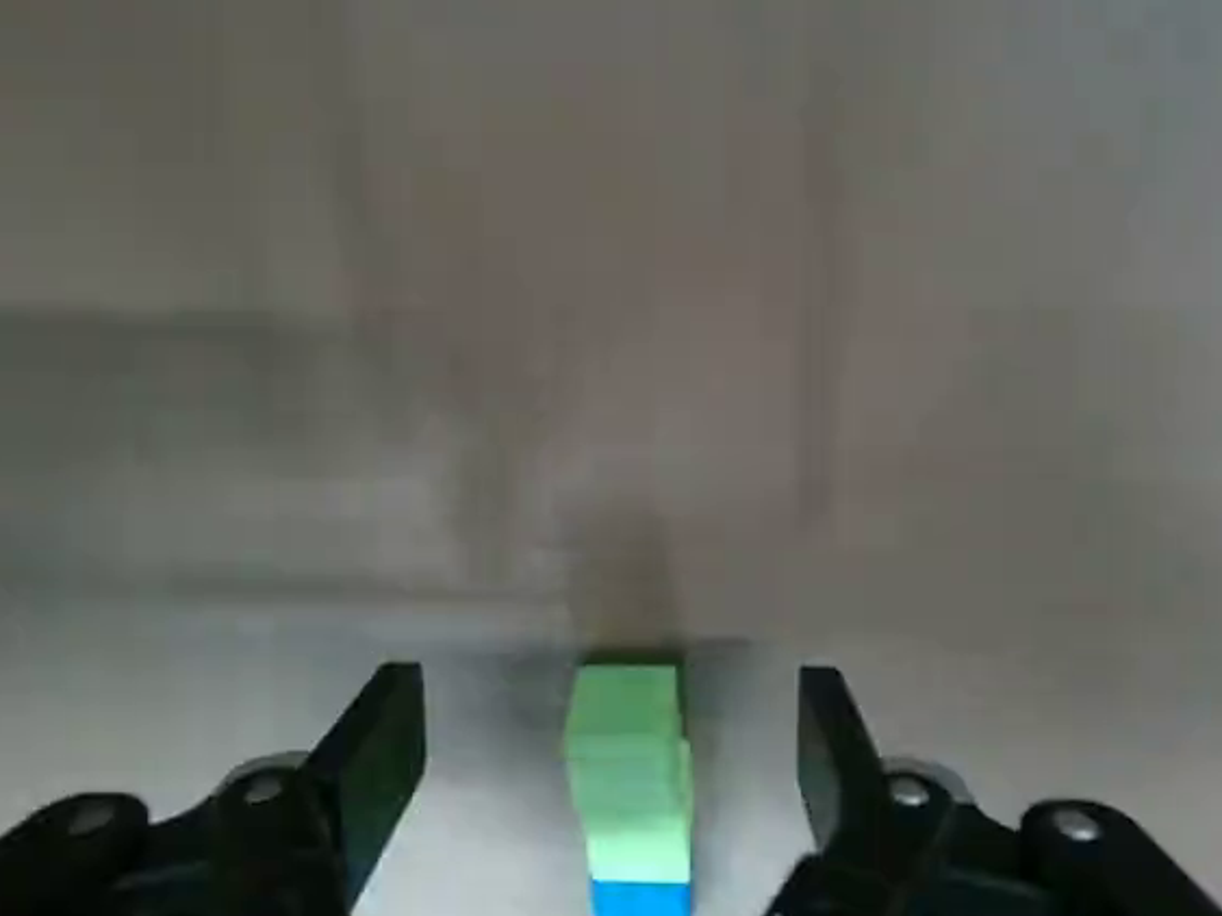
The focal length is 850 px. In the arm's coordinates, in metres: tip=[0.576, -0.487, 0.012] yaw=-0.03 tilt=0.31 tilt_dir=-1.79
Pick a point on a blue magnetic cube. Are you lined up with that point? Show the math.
Blue magnetic cube: at (652, 899)
Where the gripper would land: (614, 695)
Error right in the image ≈ 0.007 m
Error up in the image ≈ -0.048 m
Image right, in the arm's axes = (cos(yaw), sin(yaw)) = (cos(-0.03), sin(-0.03)) = (1.000, -0.030)
Image up, in the arm's axes = (-sin(yaw), cos(yaw)) = (0.030, 1.000)
Move = error right · image right + error up · image up = 0.007 · (1.000, -0.030) + (-0.048) · (0.030, 1.000) = (0.006, -0.048) m
Goal = tip + move = (0.576, -0.487) + (0.006, -0.048) = (0.582, -0.535) m
Distance to move = √(0.006² + (-0.048)²) = 0.048 m
Lined up (within 0.02 m)? 0.048 ≥ 0.02, so no
